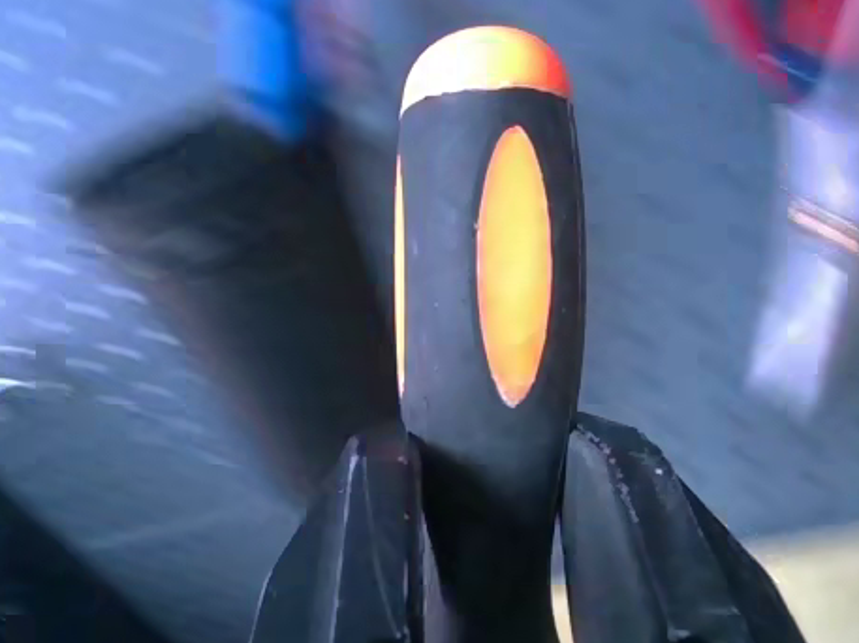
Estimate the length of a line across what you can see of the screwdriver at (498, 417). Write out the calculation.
Real size ≈ 2.1 cm
Edges: (403, 417), (572, 417)
Size in pixels = 572 − 403 = 169 px
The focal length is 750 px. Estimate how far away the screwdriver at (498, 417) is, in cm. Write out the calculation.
Distance from the camera = focal length × real size ÷ size in pixels = 750 × 2.1 ÷ 169 = 9.3 cm
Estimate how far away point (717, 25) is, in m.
0.210
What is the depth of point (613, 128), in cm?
23.5
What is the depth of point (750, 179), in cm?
23.6
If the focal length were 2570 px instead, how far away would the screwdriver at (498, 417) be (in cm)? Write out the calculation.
Distance from the camera = focal length × real size ÷ size in pixels = 2570 × 2.1 ÷ 169 = 31.9 cm
